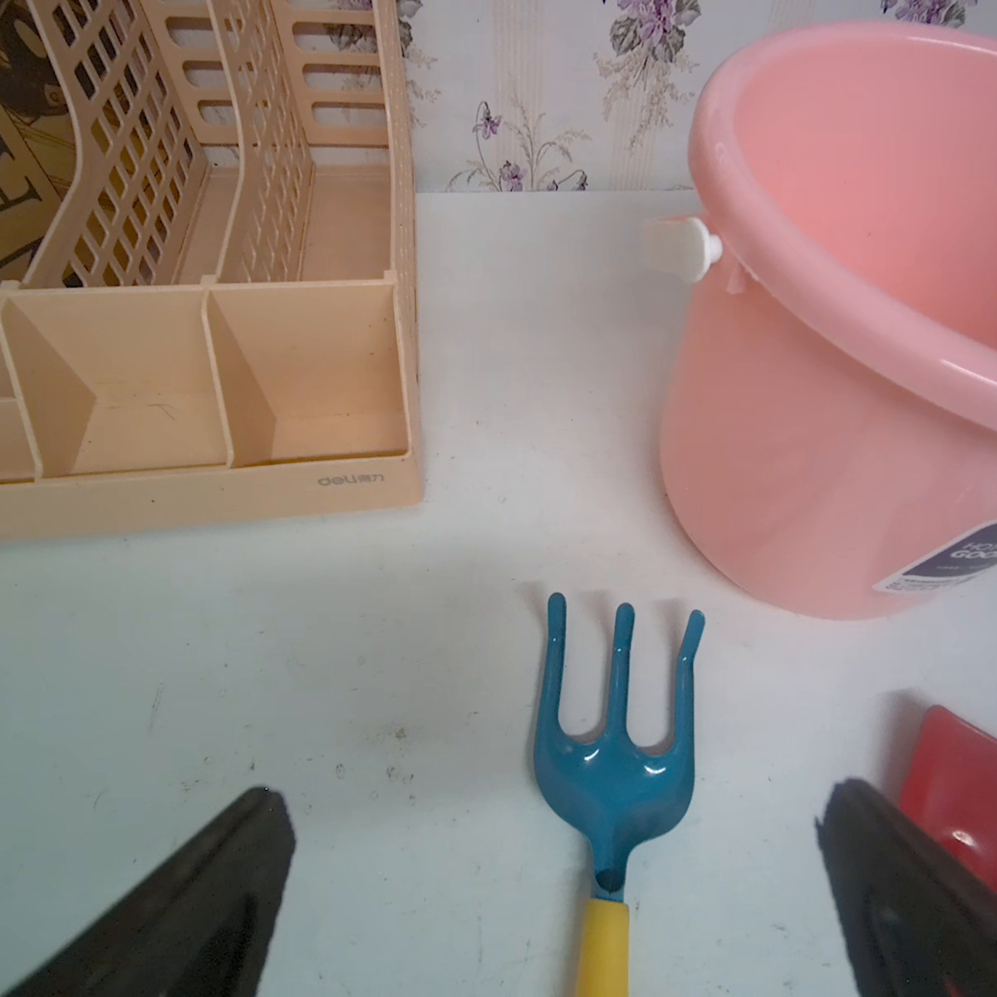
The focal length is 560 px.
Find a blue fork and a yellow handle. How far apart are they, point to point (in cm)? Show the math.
Blue fork: pixel (616, 791), depth: about 23.8 cm
Yellow handle: pixel (606, 925), depth: about 20.7 cm
Gap in the image plane: about 3.2 cm
Depth gap = 23.8 - 20.7 = 3.1 cm
Distance = sqrt(gap in the image plane^2 + depth gap^2) = sqrt(3.2^2 + 3.1^2) = 4.5 cm
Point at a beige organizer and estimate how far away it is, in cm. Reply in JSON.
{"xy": [184, 382], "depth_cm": 28.6}
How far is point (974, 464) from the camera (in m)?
0.164
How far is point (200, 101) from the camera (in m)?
0.412
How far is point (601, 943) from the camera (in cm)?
20.4
